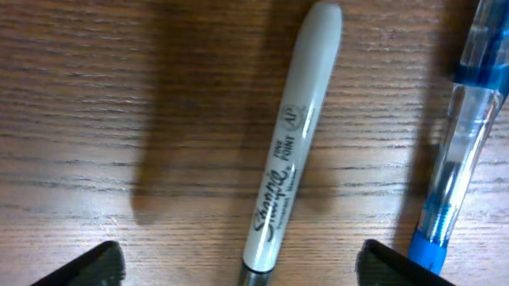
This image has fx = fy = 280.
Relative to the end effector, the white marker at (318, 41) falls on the right.
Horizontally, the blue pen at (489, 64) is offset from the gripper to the right.
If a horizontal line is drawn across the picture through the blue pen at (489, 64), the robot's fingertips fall below it.
